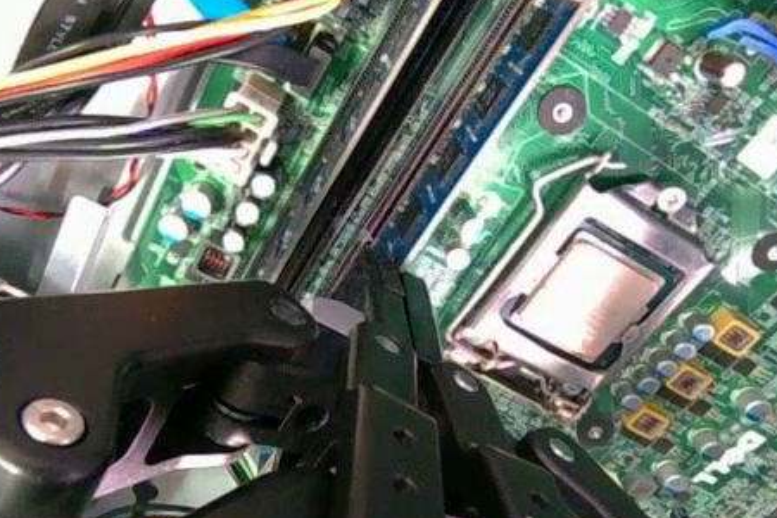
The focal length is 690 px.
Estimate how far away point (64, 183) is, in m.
0.202
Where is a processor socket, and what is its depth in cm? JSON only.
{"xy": [572, 301], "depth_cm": 19.3}
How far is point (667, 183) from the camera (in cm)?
17.8
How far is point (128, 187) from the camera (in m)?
0.195
